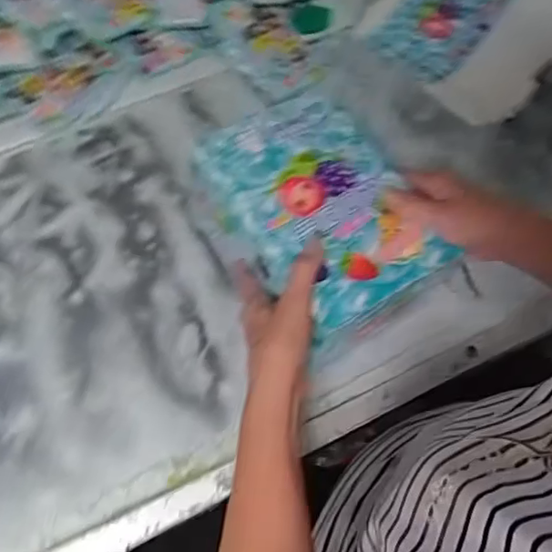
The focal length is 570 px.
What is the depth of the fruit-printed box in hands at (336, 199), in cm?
48.9
